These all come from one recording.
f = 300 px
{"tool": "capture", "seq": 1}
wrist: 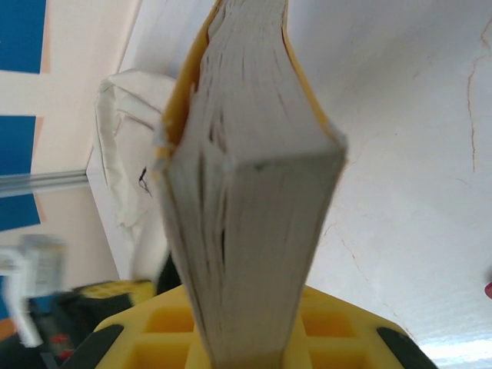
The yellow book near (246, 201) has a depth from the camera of 0.04 m.
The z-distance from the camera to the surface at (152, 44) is 0.50 m.
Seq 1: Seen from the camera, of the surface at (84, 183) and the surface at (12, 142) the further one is the surface at (84, 183).
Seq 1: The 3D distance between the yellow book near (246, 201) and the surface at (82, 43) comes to 0.66 m.
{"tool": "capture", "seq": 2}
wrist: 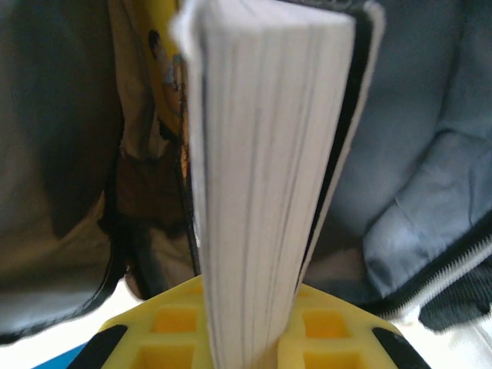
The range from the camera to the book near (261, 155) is 0.05 m.
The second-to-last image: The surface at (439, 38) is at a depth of 0.21 m.
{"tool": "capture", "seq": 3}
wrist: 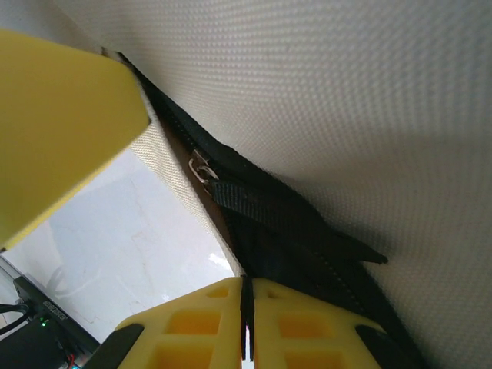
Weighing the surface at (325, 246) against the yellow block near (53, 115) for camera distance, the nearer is the yellow block near (53, 115).
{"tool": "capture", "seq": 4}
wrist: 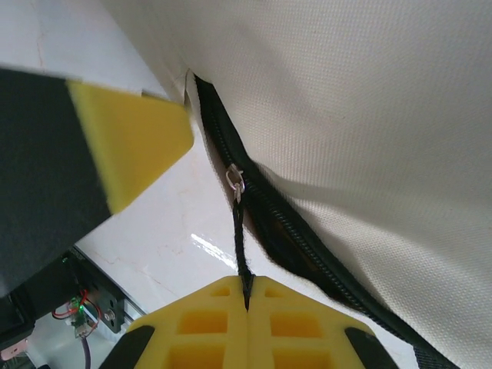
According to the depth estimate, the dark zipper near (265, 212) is 0.18 m from the camera.
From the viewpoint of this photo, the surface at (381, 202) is 0.15 m away.
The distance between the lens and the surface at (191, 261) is 0.25 m.
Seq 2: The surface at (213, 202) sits 0.05 m from the camera.
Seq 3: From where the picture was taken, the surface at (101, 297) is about 0.25 m away.
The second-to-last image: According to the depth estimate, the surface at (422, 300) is 0.07 m from the camera.
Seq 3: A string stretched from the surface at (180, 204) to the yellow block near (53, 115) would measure 0.09 m.
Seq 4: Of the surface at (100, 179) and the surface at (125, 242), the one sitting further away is the surface at (125, 242).
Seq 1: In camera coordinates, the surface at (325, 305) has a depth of 0.07 m.
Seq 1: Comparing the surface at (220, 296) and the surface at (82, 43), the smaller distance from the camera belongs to the surface at (220, 296).
